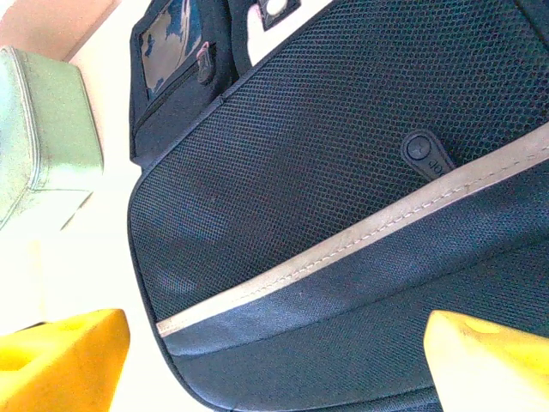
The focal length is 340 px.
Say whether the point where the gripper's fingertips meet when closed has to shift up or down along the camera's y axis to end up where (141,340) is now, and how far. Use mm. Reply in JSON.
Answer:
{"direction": "down", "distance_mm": 141}

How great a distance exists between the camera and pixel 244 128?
174 millimetres

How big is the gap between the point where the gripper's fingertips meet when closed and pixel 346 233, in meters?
0.051

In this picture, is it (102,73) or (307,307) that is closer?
(307,307)

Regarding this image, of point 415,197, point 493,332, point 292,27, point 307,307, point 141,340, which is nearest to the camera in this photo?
point 493,332

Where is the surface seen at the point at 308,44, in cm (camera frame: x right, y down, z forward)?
(1.6, -7.4, 15.3)

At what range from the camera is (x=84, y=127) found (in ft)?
1.592

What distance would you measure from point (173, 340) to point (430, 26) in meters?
0.206

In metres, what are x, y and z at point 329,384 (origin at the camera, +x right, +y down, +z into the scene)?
(0.024, 0.074, 0.139)

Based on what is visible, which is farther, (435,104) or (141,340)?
(141,340)

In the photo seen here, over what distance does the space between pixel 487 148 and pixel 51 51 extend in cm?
70.1

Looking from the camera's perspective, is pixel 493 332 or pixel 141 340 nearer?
pixel 493 332

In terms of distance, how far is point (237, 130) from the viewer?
0.582ft

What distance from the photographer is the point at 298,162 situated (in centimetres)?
15.3

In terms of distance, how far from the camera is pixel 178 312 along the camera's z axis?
7.97 inches

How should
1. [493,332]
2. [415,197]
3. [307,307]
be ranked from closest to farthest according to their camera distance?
[493,332] → [415,197] → [307,307]

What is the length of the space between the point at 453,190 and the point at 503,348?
2.00 inches

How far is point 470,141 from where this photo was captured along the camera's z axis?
0.370 ft

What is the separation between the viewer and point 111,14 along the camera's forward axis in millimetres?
490

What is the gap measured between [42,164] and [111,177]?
84 mm

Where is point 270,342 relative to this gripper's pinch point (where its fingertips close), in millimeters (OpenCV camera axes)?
(-2, 32, 67)

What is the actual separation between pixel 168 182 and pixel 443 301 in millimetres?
164

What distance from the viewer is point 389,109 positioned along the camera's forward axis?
0.422ft

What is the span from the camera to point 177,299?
20.2cm

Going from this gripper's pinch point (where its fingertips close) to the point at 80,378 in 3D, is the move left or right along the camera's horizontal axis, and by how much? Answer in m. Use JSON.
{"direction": "left", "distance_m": 0.044}

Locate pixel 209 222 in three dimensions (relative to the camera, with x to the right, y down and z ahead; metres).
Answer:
(-0.035, 0.009, 0.188)

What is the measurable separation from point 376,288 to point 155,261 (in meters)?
0.147
